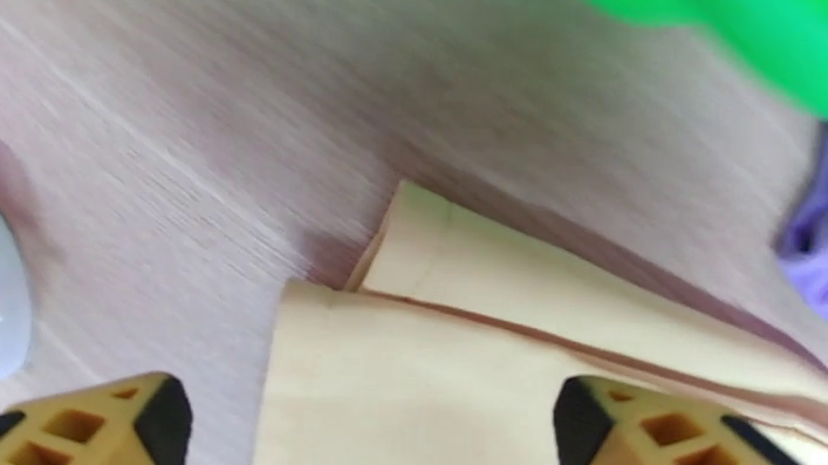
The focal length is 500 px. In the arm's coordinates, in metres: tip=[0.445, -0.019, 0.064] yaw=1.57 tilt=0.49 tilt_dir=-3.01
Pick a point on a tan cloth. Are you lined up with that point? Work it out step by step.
Tan cloth: pixel (412, 385)
Spot straight below the gripper: (386, 324)
Gap right in the image ≈ 0.009 m
Gap up in the image ≈ -0.022 m
Image right, in the arm's axes = (cos(yaw), sin(yaw)) = (cos(1.57), sin(1.57)) = (0.001, 1.000)
Image up, in the arm's axes = (-sin(yaw), cos(yaw)) = (-1.000, 0.001)
Move = gap right × image right + gap up × image up = 0.009 × (0.001, 1.000) + (-0.022) × (-1.000, 0.001) = (0.022, 0.009) m
New position = tip + move = (0.445, -0.019) + (0.022, 0.009) = (0.467, -0.010) m
Distance to move = √(0.022² + 0.009²) = 0.024 m
Lined up (within 0.02 m)? 0.024 ≥ 0.02, so no
